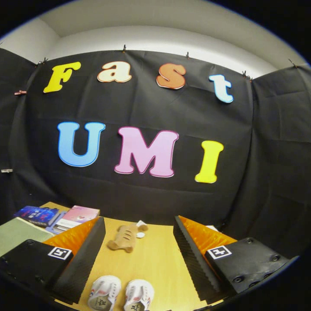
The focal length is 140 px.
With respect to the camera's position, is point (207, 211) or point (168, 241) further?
point (207, 211)

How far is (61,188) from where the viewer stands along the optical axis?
815 millimetres

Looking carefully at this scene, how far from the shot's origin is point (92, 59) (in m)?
0.747

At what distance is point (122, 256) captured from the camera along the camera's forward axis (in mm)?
425

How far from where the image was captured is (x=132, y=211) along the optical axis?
838 mm

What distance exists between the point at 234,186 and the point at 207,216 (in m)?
0.314

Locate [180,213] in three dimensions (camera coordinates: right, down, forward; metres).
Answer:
(0.177, 0.442, 0.868)

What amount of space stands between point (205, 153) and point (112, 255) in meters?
0.807

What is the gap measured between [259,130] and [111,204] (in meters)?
1.194

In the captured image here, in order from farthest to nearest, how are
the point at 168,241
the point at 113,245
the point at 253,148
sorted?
the point at 253,148 → the point at 168,241 → the point at 113,245

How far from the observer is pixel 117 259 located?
0.400m

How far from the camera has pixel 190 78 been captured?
0.803 m

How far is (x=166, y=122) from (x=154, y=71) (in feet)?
1.396

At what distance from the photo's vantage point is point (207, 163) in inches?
34.01

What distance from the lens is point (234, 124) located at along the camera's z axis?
2.811 feet

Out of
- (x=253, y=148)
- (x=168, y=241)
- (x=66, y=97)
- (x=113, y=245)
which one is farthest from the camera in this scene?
(x=253, y=148)

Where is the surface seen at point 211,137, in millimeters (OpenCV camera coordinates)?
(357, -129, 851)

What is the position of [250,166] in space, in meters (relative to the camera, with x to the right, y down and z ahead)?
(0.699, 0.086, 0.865)

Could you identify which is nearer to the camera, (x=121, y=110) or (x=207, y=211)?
(x=121, y=110)

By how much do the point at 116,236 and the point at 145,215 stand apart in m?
0.350

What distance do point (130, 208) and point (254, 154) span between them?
3.178 ft

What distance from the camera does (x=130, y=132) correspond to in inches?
31.80
